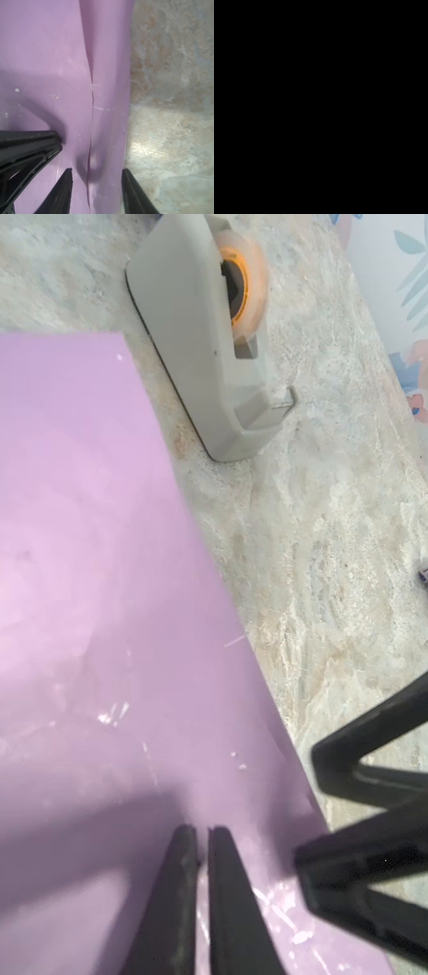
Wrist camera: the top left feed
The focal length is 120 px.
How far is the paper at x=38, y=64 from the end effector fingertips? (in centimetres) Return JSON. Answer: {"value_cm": 8.7}
